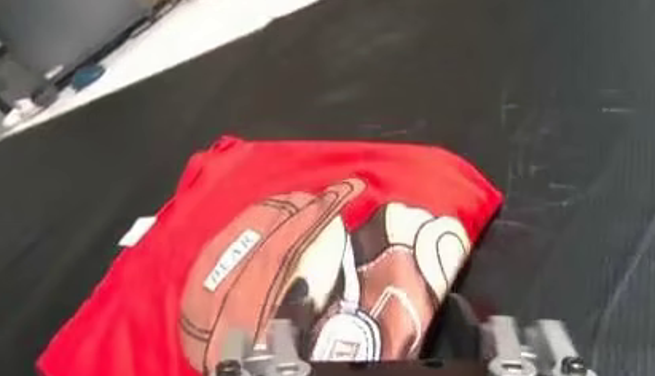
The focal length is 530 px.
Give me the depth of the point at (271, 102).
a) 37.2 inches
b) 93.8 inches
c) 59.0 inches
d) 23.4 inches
d)

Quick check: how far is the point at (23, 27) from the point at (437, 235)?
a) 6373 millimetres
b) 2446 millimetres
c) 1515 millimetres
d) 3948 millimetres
c)

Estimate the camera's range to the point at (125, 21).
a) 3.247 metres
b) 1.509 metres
b)

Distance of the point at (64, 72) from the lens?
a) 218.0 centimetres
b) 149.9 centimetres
b)

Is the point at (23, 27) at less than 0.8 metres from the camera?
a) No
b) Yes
a)

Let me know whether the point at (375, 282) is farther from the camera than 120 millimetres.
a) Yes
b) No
a)

